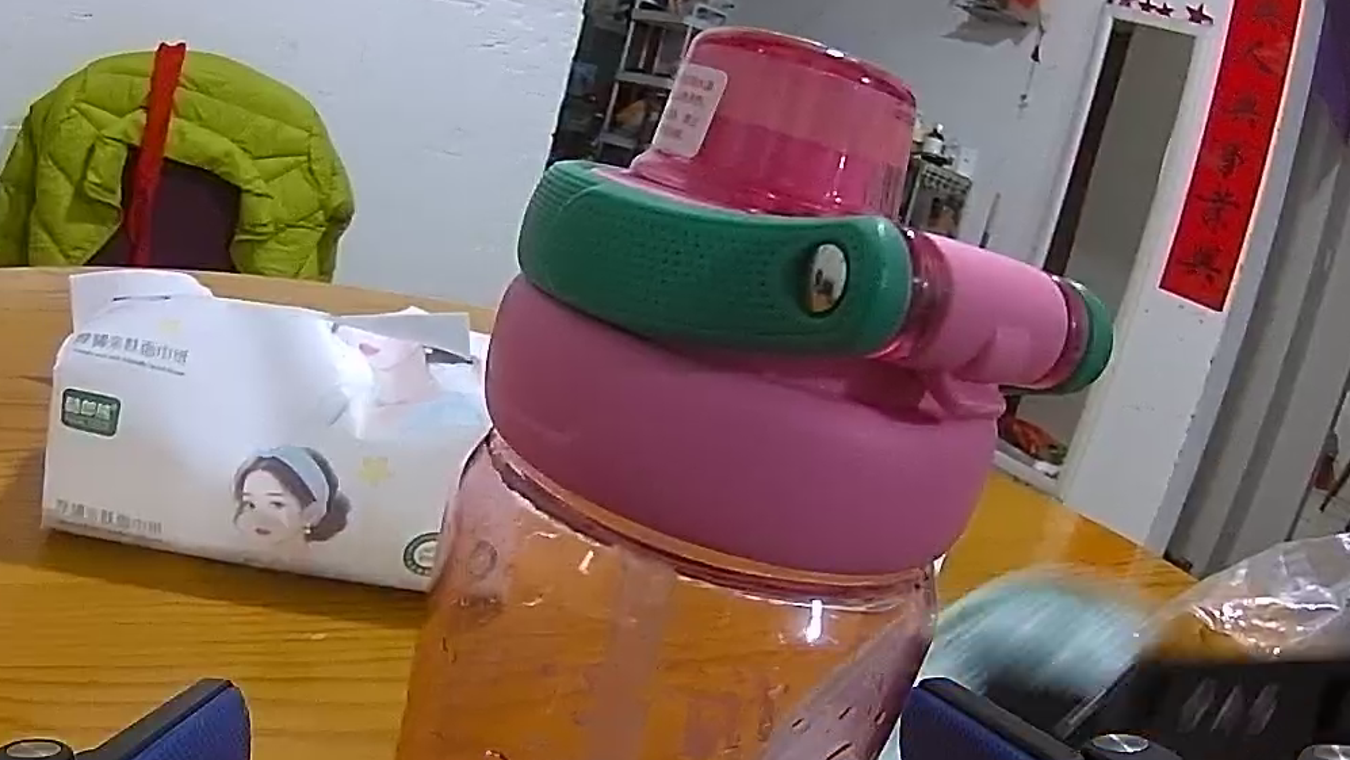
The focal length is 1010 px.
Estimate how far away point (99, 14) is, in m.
1.315
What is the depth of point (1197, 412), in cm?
244.1
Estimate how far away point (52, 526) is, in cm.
32.4
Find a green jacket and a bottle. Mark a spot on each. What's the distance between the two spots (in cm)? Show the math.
Green jacket: at (240, 126), depth ≈ 135.8 cm
Bottle: at (745, 401), depth ≈ 10.7 cm
Offset in the image plane ≈ 69.6 cm
Depth offset = 135.8 - 10.7 = 125.1 cm
Straight-line distance = sqrt(offset in the image plane^2 + depth offset^2) = sqrt(69.6^2 + 125.1^2) = 143.2 cm
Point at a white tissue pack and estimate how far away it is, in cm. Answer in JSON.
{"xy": [240, 431], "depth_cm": 32.2}
